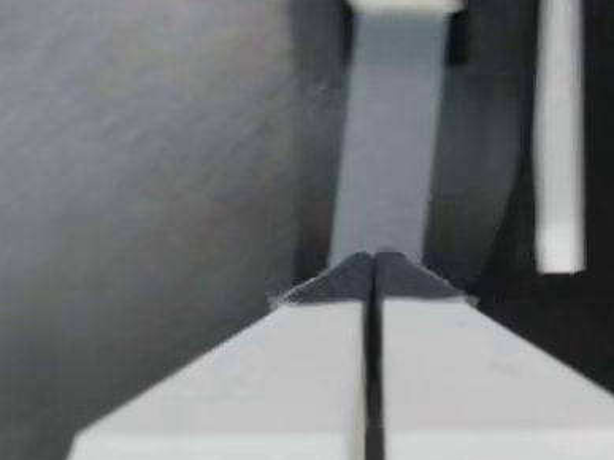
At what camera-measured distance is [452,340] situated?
0.086 metres

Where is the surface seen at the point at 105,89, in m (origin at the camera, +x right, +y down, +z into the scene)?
(-0.055, -0.038, 0.284)

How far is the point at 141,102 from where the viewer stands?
0.282m

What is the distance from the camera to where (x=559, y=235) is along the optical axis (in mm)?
252

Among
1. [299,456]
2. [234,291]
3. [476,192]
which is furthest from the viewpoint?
[234,291]

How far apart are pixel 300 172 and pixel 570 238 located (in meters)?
0.072

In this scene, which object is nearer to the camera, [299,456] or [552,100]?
[299,456]

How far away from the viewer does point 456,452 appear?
64mm

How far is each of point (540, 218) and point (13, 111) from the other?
0.151m

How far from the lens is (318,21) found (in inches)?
10.26

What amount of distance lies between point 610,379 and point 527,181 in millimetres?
55

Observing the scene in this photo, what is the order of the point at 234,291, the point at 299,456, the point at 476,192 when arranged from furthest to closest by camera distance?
the point at 234,291
the point at 476,192
the point at 299,456

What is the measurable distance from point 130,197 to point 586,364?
13.3 cm

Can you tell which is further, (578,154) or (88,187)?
(88,187)

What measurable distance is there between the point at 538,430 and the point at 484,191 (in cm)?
18.0

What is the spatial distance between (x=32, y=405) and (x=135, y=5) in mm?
125

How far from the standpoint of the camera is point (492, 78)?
23.0 centimetres

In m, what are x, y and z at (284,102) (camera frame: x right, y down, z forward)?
(-0.006, -0.033, 0.268)

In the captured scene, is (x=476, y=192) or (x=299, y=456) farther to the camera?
(x=476, y=192)

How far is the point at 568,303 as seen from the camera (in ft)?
0.832

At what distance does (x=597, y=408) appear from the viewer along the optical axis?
68 mm

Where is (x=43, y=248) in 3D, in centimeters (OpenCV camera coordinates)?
(-7.7, 0.5, 30.0)

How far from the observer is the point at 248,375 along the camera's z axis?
0.080 metres
